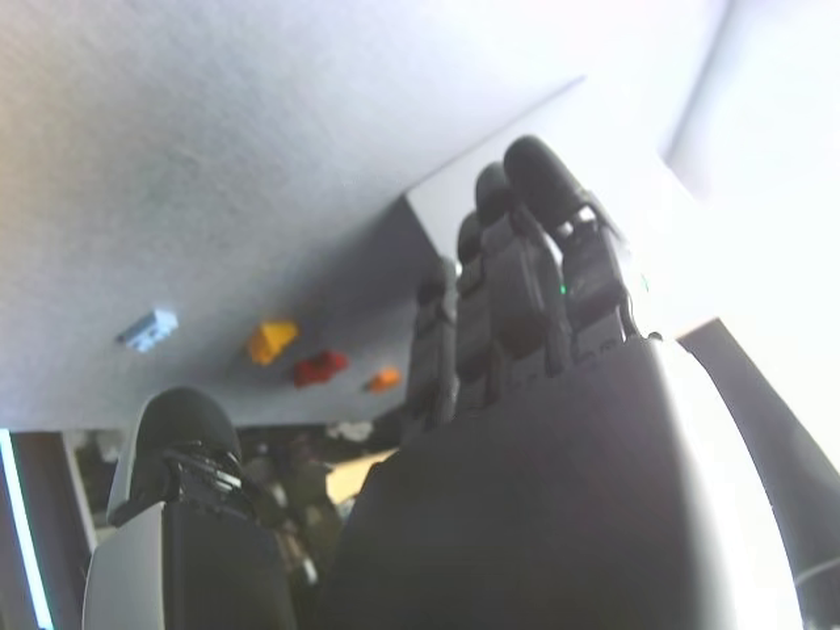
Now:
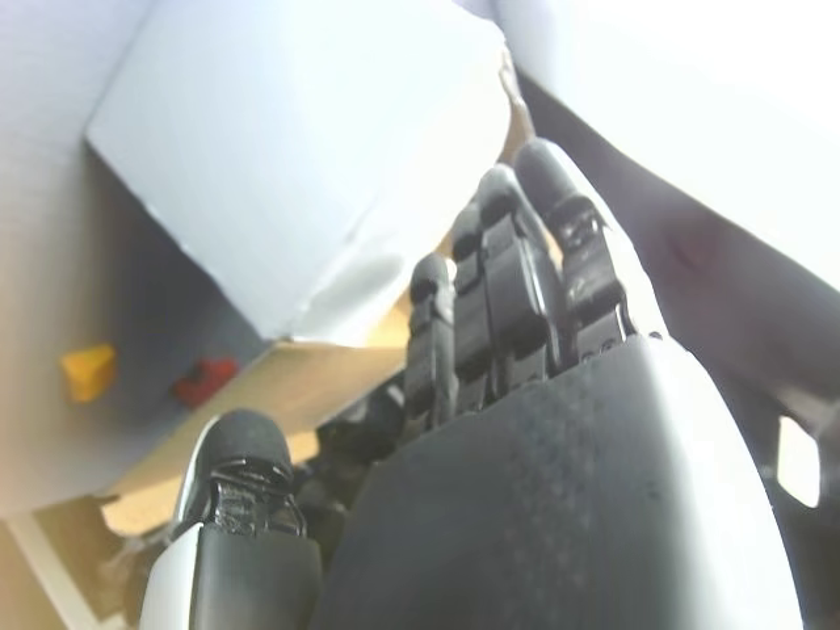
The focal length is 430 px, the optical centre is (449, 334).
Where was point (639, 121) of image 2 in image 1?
[742, 293]
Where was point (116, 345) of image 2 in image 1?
[300, 326]
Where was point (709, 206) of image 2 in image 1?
[768, 374]
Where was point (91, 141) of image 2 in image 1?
[413, 201]
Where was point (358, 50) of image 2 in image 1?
[662, 246]
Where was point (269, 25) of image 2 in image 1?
[597, 196]
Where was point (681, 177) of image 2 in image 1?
[755, 344]
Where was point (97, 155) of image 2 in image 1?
[400, 206]
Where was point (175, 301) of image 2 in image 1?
[354, 306]
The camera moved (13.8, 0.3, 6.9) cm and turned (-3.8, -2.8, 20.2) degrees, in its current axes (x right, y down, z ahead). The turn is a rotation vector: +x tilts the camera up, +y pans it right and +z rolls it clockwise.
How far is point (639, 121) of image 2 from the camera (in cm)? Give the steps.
Match in image 1: (742, 293)
Lens distortion: small
Corrected for the turn = (742, 293) rotated by (3.8, 2.8, -20.2) degrees = (739, 155)
Parallax in x = 739 - 639 = 100 px
Pixels from centre = 739 - 449 = 290 px
Depth = (focal length * move right - pixels from centre * move ahead) / parallax = (430 * 13.8 - 290 * 6.9) / 100 = (5934 - 2001) / 100 = 3933 / 100 = 39.3 cm
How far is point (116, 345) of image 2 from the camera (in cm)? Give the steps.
Match in image 1: (300, 326)
Lens distortion: small
Corrected for the turn = (300, 326) rotated by (3.8, 2.8, -20.2) degrees = (324, 346)
Parallax in x = 324 - 116 = 208 px
Pixels from centre = 324 - 449 = -125 px
Depth = (focal length * move right - pixels from centre * move ahead) / parallax = (430 * 13.8 - (-125) * 6.9) / 208 = (5934 - (-862.5)) / 208 = 6796.5 / 208 = 32.7 cm
